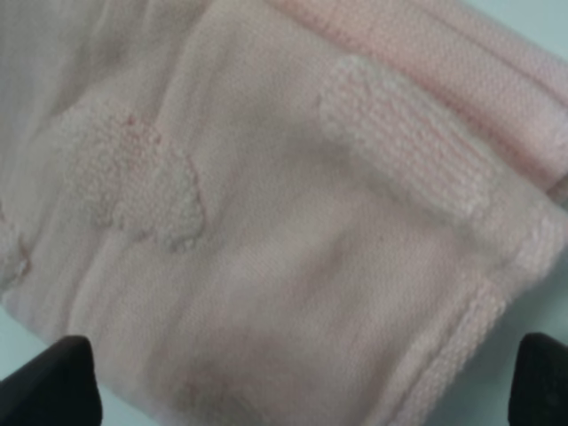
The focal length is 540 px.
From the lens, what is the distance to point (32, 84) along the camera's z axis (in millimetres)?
148

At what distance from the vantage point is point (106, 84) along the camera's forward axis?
140 mm

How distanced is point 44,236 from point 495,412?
0.132 m

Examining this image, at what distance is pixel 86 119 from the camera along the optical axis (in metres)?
0.142

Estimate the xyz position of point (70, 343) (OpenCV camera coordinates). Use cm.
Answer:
(-4.2, 2.5, 10.5)

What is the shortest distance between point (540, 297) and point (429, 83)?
0.056 metres

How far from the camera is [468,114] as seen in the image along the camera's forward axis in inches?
4.62

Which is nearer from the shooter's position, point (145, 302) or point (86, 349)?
point (86, 349)

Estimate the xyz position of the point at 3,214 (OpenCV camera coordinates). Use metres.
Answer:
(-0.083, 0.000, 0.159)

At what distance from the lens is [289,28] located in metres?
0.122

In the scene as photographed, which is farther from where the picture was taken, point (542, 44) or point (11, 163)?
point (11, 163)

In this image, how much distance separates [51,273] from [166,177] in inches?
2.01

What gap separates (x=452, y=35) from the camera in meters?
0.116

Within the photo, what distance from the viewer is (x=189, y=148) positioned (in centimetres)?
13.6

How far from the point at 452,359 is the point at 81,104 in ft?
0.367

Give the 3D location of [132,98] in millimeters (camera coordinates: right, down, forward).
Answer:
(-39, -30, 138)

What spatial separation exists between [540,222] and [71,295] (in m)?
0.126

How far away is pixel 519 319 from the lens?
0.426 ft

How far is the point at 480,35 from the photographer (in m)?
0.115

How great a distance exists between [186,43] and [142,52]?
0.012 meters
